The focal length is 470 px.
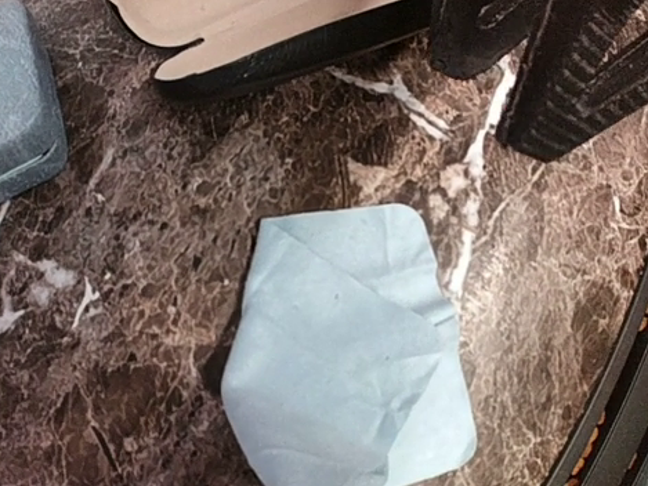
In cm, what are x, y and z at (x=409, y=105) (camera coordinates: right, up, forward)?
(3.4, 5.4, 18.0)

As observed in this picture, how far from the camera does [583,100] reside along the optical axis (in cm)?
8.2

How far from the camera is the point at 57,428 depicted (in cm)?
13.6

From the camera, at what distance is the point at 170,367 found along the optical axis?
147mm

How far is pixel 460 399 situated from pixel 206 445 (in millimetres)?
88

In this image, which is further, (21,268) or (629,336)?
(629,336)

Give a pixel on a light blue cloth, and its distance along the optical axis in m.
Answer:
(344, 365), 0.145 m

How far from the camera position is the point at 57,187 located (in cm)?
15.4

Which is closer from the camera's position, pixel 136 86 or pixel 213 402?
pixel 213 402

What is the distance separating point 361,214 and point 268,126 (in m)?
0.047

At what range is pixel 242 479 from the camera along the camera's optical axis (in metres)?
0.141

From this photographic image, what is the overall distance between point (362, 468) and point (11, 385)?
0.122 meters

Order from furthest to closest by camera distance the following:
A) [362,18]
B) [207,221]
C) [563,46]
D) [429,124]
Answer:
[429,124] → [207,221] → [362,18] → [563,46]

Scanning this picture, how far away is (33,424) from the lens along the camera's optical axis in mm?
134

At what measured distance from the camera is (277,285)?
0.498 ft

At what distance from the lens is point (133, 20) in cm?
15.0

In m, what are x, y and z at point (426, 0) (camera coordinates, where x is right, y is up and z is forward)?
(0.032, 0.077, 0.134)

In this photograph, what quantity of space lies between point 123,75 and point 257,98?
5.5 centimetres
